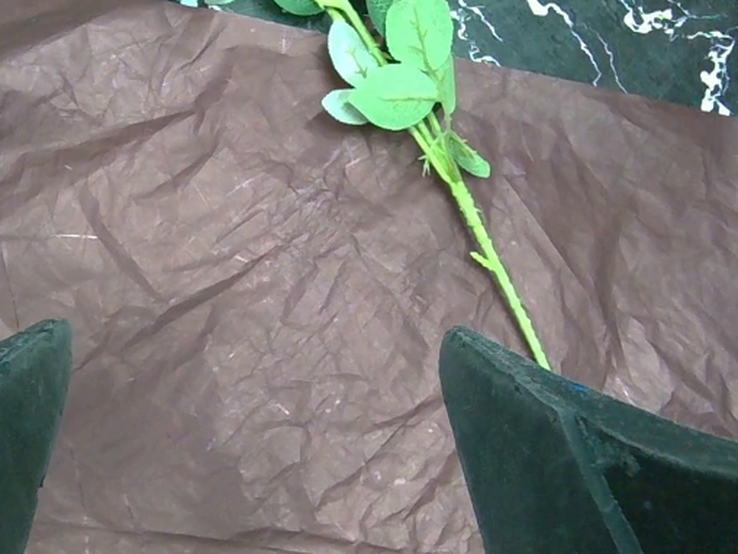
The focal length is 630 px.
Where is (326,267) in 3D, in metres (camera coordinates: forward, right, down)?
(0.330, -0.023, -0.005)

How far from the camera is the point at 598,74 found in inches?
15.14

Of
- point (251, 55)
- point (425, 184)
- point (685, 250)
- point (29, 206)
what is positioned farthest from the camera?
point (685, 250)

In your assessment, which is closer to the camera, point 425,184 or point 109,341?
point 109,341

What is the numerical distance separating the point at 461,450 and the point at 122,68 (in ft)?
0.856

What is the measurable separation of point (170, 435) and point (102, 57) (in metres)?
0.195

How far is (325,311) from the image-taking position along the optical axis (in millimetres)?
329

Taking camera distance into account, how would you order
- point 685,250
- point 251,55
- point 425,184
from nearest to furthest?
point 251,55 → point 425,184 → point 685,250

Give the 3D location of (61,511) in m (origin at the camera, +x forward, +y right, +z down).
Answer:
(0.285, -0.148, 0.114)

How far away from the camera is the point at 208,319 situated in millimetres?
311

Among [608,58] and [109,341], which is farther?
[608,58]

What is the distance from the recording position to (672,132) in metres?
0.390

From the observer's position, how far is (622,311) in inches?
14.73

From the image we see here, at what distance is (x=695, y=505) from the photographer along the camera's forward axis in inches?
2.75

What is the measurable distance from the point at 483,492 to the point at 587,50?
0.326 meters

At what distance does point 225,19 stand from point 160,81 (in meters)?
0.049

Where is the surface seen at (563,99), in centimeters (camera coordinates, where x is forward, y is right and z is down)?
(37.3, 10.8, -10.1)

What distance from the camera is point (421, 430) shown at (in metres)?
0.339

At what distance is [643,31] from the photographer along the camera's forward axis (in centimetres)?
39.5

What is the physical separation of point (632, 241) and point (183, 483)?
0.913ft

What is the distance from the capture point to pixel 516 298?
0.350 metres

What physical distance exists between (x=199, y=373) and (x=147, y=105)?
0.140m

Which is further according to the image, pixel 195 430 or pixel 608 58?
pixel 608 58
